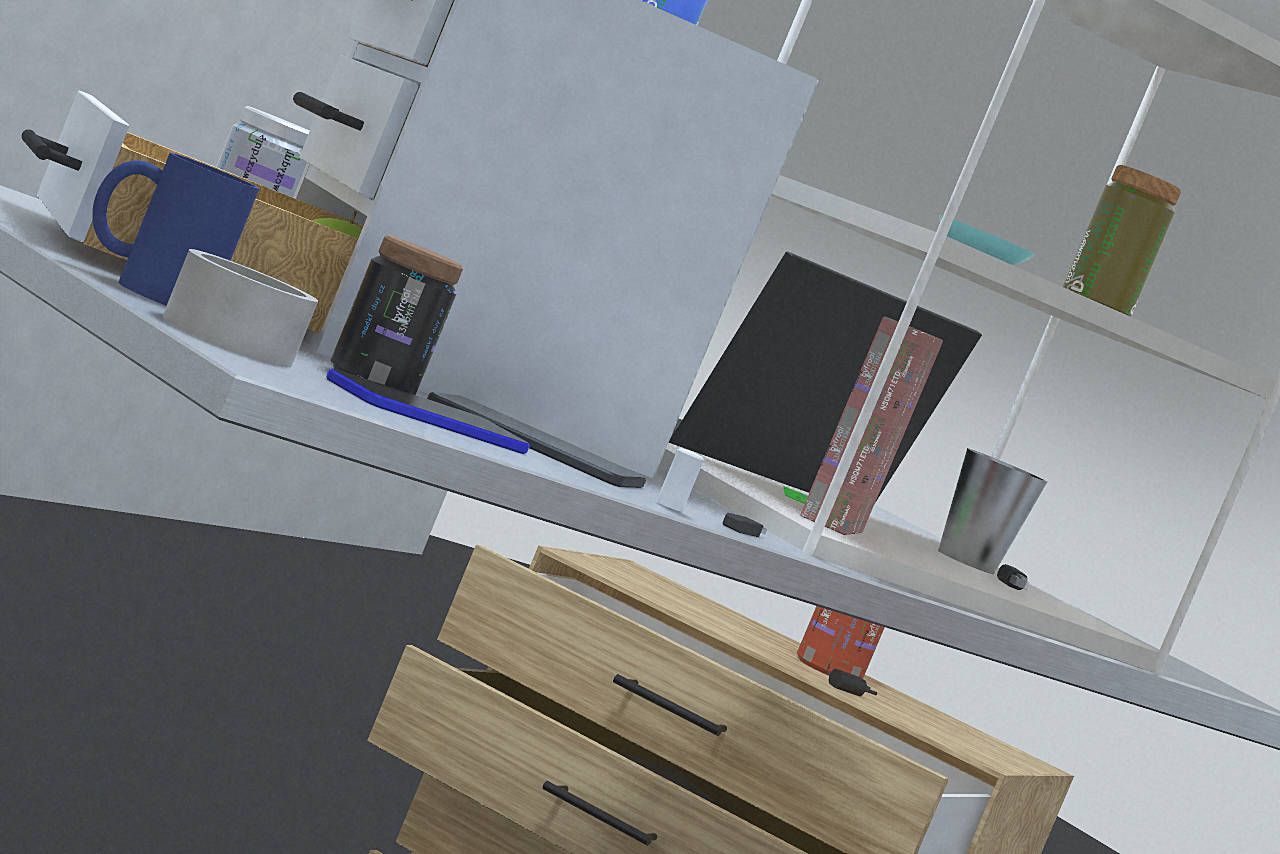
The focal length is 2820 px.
I'd like the distance from the camera to the plug at pixel [743, 525].
Options: 9 feet | 7 feet | 13 feet
7 feet
how far away is the phone at pixel [548, 443] from the camera in this shot
Options: 13 feet | 7 feet
7 feet
Tell me the distance from the camera to the mug at pixel [175, 221].
Options: 4 feet | 6 feet | 11 feet
6 feet
Is the spot at [1042, 305] nearer to the point the photo was taken from than the spot at [250, 448]?
Options: Yes | No
Yes
The spot at [338, 211] — depth?
Options: 4 feet | 8 feet | 17 feet
8 feet
